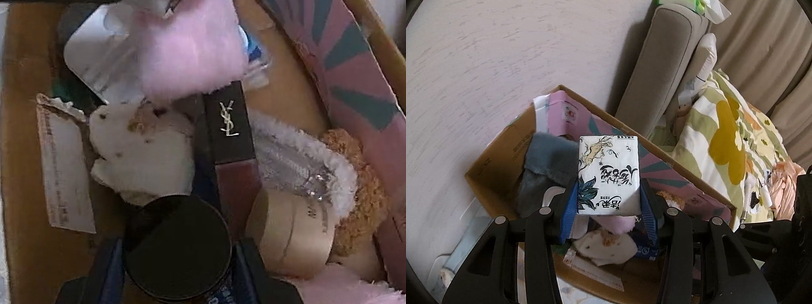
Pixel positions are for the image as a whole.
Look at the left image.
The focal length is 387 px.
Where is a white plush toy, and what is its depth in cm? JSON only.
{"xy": [141, 157], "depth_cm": 18.1}
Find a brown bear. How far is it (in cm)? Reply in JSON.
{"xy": [365, 204], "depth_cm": 15.7}
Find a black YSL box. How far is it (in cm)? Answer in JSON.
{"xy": [232, 126], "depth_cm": 17.0}
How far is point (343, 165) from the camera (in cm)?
16.0
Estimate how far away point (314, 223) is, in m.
0.137
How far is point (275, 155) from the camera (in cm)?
17.0
